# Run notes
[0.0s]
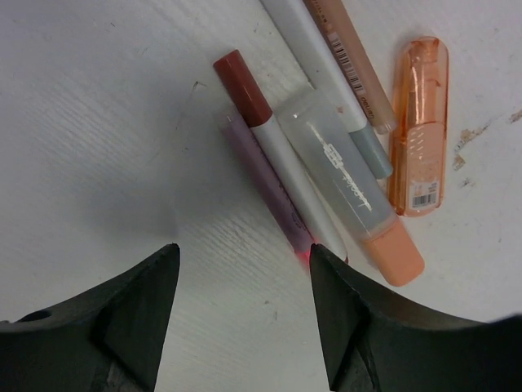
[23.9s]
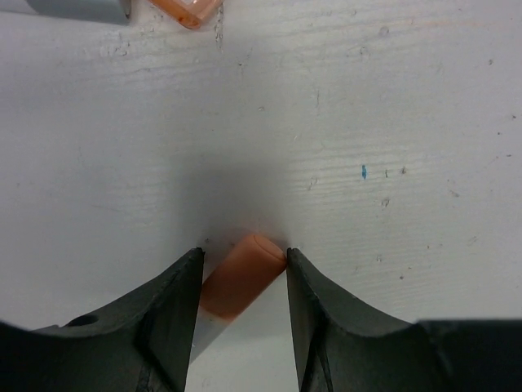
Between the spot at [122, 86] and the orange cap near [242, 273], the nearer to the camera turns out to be the spot at [122, 86].
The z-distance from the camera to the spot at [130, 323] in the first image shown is 9.2 centimetres.
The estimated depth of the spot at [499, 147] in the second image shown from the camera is 14.3 centimetres.
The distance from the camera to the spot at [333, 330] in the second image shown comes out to 6.0 centimetres.
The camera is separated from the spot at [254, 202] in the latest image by 14.3 centimetres.
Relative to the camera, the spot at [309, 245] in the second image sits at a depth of 15.4 centimetres.
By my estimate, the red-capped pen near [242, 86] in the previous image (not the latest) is 12.7 centimetres from the camera.
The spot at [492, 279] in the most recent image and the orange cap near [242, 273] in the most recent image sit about 13.9 centimetres from each other.
